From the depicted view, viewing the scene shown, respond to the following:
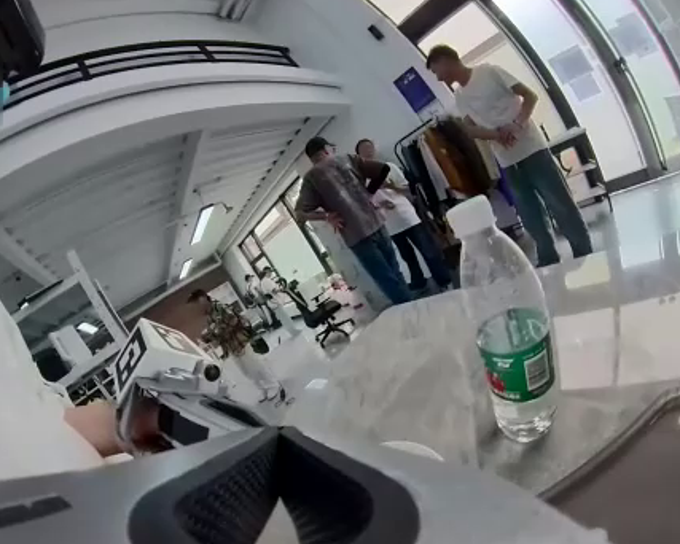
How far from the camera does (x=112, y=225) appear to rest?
2089 mm

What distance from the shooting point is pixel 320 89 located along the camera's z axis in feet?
8.93

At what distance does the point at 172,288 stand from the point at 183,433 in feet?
15.97

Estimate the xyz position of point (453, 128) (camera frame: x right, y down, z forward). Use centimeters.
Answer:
(118.5, -145.3, 230.0)

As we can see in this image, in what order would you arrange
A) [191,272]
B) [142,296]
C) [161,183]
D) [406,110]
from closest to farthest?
[161,183] < [406,110] < [142,296] < [191,272]

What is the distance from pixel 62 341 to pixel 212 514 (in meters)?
1.55

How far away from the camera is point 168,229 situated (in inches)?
126.75

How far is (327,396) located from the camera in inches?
17.33

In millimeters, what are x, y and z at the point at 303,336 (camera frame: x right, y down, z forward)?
(-564, 1028, 3709)

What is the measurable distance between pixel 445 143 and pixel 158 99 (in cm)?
255.4

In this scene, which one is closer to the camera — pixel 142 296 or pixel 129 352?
pixel 129 352

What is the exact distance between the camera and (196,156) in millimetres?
2058

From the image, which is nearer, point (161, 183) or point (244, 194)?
point (161, 183)

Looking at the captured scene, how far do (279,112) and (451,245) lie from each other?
236.7 cm

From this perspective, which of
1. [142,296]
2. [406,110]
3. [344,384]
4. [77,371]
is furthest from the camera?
[142,296]

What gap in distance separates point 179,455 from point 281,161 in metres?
4.40

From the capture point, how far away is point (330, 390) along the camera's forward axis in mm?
458

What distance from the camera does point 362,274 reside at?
11.681 feet

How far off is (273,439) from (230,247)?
16.633 ft

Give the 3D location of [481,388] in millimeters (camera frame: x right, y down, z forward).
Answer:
(196, 146, 288)

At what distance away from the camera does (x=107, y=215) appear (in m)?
1.92

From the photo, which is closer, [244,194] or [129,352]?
[129,352]

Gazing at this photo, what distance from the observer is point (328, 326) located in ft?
11.59
